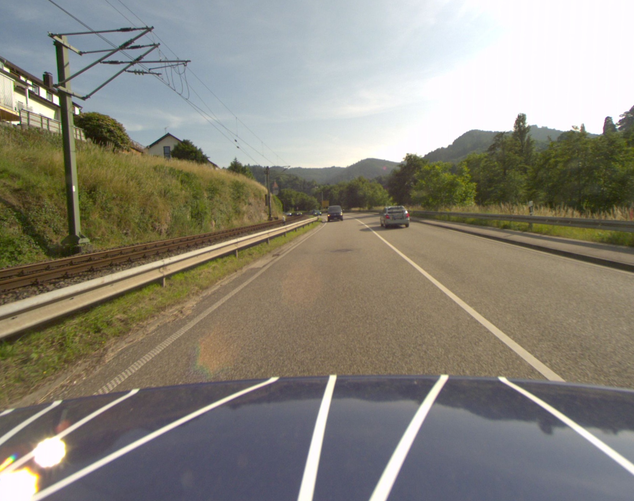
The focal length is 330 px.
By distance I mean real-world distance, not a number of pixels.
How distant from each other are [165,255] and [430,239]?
10870 millimetres

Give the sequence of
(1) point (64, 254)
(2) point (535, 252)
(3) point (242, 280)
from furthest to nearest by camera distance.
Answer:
(1) point (64, 254)
(2) point (535, 252)
(3) point (242, 280)

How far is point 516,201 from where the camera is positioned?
146 feet

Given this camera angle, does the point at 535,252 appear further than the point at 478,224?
No

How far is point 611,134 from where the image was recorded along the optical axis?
30.8 metres

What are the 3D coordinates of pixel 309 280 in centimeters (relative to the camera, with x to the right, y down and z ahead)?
(-14, 68, 793)

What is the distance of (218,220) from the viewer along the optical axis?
85.0 ft

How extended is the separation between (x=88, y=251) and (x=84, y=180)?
166 inches

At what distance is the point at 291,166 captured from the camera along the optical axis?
150ft

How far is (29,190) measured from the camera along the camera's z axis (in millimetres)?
12029

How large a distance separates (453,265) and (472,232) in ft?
27.5

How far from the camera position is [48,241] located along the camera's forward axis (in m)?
11.9

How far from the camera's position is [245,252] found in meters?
11.5

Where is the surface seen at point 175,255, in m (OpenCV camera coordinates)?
(-4.29, 0.11, 10.44)

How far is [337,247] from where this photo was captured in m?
14.1

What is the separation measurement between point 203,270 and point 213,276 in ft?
1.15

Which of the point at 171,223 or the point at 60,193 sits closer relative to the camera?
the point at 60,193

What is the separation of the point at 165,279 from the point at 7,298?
7.74 ft

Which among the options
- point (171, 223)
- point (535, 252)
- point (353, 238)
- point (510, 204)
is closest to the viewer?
point (535, 252)

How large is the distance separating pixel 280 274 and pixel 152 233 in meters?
11.3

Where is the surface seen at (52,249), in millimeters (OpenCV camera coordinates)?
(-9092, -104, 11951)

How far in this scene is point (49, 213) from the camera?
484 inches

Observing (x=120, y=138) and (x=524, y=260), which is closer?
(x=524, y=260)
